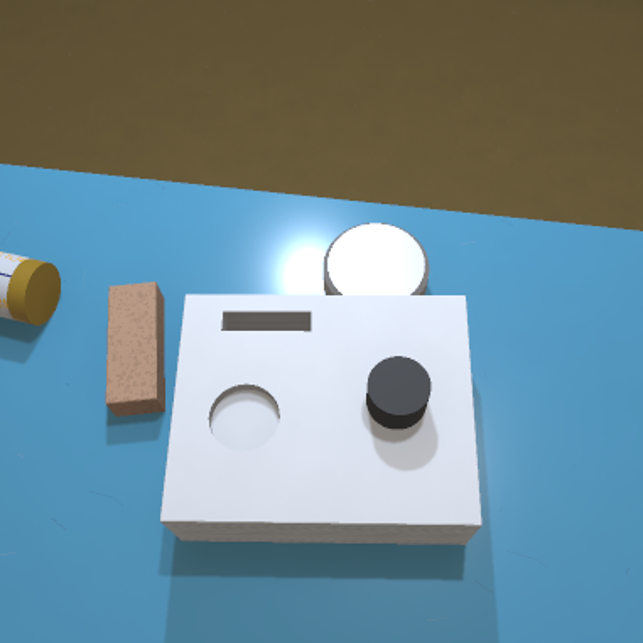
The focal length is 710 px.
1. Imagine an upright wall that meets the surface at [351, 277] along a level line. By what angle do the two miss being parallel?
~90°
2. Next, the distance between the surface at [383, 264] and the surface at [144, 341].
~0.197 metres
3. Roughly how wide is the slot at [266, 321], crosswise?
~0.016 metres
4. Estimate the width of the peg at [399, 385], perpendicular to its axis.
~0.041 metres
